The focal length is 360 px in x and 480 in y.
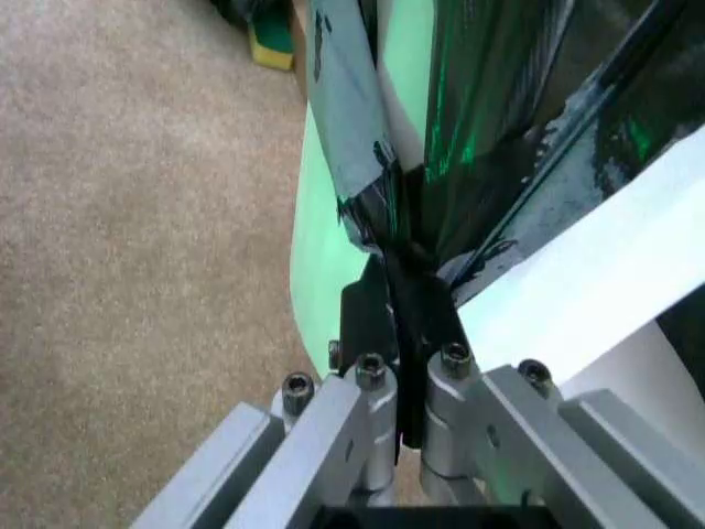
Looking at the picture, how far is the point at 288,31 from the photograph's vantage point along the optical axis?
0.620 metres

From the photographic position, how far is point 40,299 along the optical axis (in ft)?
0.991

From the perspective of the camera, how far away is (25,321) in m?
0.290

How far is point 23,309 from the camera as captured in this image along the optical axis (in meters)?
0.293

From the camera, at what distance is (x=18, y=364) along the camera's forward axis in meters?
0.275

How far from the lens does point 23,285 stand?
0.987ft

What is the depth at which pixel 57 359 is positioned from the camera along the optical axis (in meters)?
0.289

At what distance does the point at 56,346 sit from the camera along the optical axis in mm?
293
